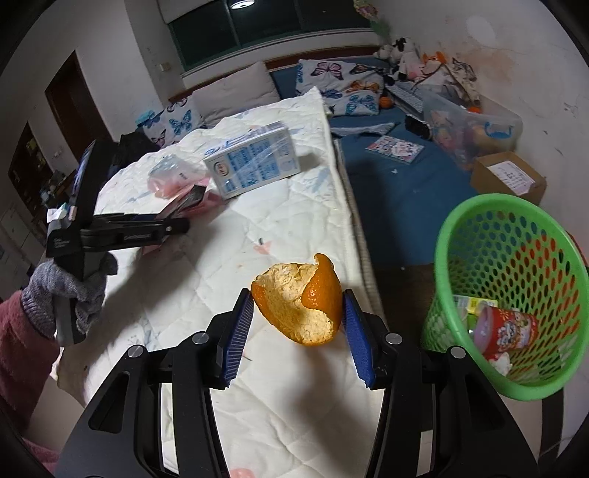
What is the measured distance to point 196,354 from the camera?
64 mm

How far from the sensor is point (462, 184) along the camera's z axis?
60.5cm

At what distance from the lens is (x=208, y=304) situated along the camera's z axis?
0.181m

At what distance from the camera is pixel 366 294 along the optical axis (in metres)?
0.157

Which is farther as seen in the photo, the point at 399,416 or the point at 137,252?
the point at 137,252

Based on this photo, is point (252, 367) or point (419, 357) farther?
point (252, 367)

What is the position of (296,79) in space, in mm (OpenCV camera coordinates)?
(-2, -1089, 1295)

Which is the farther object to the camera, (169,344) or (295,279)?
(169,344)

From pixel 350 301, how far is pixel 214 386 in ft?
0.242

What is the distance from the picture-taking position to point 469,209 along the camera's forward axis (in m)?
0.219

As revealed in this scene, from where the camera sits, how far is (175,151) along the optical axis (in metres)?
0.522

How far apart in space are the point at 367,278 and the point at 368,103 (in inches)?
52.37

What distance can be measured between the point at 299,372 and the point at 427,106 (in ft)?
3.499

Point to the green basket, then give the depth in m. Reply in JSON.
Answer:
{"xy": [475, 221], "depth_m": 0.234}

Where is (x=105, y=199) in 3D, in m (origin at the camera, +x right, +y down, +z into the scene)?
(-0.558, -0.112, 0.482)

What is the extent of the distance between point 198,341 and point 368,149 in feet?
3.109

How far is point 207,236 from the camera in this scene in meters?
0.242

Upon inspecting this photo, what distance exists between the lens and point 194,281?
0.658ft
